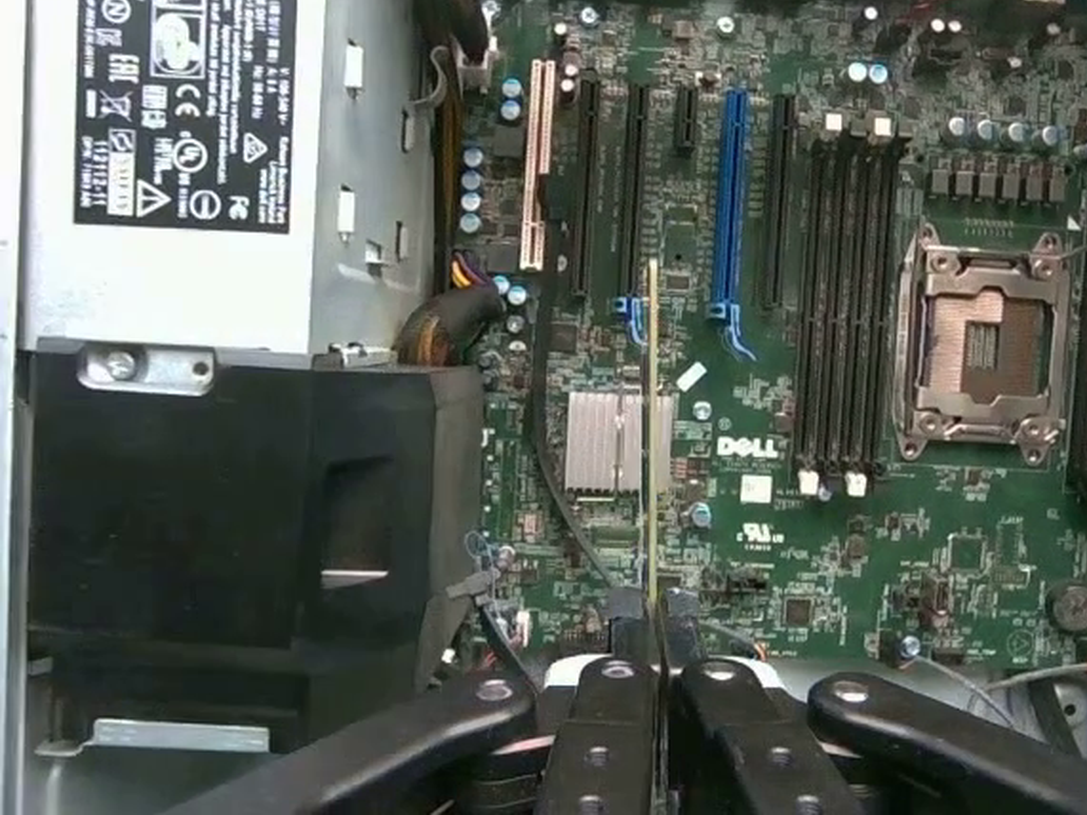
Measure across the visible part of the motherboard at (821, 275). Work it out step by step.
Physical size ≈ 28.9 cm
Edges: (808, 656), (831, 2)
Size in the image = √((831 − 808)² + (656 − 2)²) = 654 px
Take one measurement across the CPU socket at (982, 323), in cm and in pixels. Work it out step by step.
Physical size ≈ 8.3 cm
Edges: (977, 440), (986, 252)
Size in the image = √((986 − 977)² + (440 − 252)²) = 188 px
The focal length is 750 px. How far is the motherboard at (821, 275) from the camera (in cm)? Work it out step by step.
Distance from the camera = focal length × physical size / size in the image = 750 × 28.9 / 654 = 33.1 cm
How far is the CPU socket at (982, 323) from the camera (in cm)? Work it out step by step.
Distance from the camera = focal length × physical size / size in the image = 750 × 8.3 / 188 = 33.1 cm
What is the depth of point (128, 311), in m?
0.176
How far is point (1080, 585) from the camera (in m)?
0.333
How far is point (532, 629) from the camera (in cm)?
33.1
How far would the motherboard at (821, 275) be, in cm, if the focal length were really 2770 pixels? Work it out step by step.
Distance from the camera = focal length × physical size / size in the image = 2770 × 28.9 / 654 = 122.4 cm
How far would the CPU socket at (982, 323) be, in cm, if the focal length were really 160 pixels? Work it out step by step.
Distance from the camera = focal length × physical size / size in the image = 160 × 8.3 / 188 = 7.1 cm
